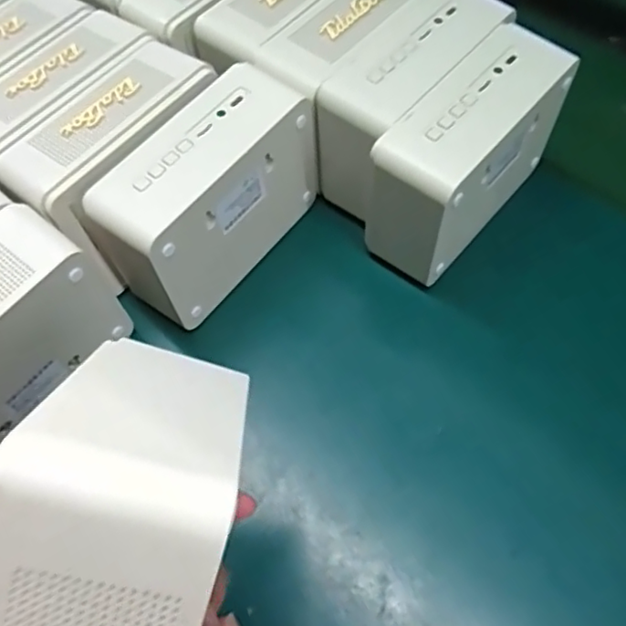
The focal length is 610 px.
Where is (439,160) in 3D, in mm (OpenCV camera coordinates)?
(68, -82, 327)

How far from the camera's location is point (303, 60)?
37.3 centimetres

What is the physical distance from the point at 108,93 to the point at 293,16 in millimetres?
129

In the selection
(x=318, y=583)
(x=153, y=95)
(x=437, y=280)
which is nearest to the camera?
(x=318, y=583)

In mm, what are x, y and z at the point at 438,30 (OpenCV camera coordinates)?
(78, -175, 376)

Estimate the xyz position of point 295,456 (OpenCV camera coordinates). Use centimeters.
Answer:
(-1.1, 8.5, 35.8)

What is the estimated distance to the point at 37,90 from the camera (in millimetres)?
371

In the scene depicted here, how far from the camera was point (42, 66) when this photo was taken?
38.0 cm

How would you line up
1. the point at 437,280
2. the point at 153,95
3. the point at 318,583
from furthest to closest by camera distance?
1. the point at 437,280
2. the point at 153,95
3. the point at 318,583

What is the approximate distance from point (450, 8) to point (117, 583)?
0.378 m

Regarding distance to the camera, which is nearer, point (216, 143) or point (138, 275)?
point (216, 143)

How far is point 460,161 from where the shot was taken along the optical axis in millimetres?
325

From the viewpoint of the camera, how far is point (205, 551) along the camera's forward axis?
0.136 m

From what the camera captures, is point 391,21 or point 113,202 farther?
point 391,21

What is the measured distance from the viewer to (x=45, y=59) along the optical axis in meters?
0.382

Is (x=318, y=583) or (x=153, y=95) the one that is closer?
(x=318, y=583)

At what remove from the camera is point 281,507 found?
13.44 inches

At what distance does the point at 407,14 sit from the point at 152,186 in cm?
19.8

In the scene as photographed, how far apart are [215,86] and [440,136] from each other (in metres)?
0.138

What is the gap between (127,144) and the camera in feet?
1.144

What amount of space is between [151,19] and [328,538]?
0.342 meters

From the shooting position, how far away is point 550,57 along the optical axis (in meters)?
0.360

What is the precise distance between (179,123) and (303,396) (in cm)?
17.9
